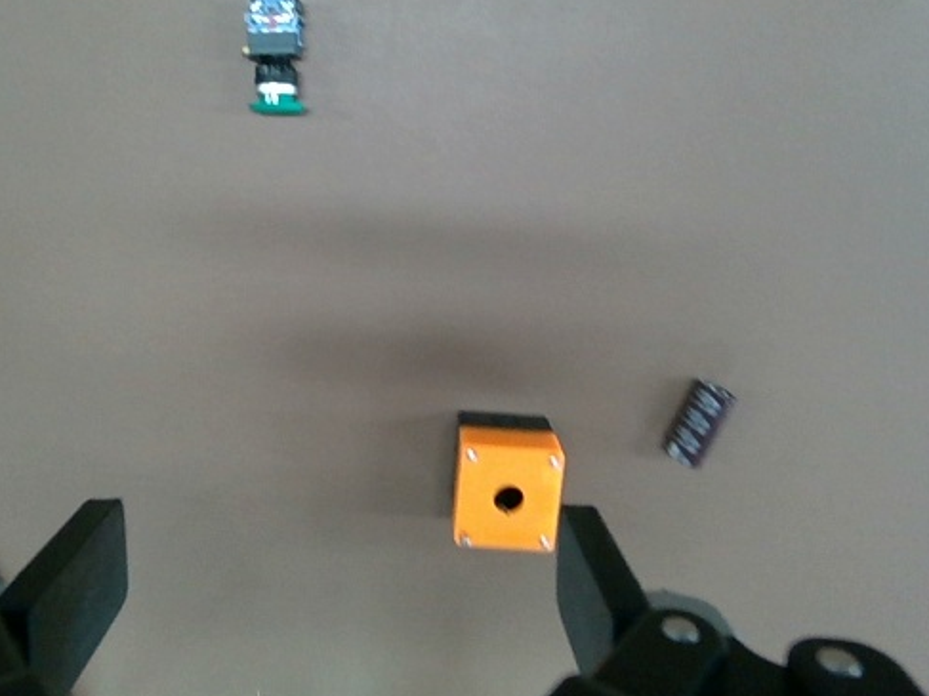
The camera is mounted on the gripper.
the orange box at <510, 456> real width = 7.5 cm
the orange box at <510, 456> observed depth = 52.4 cm
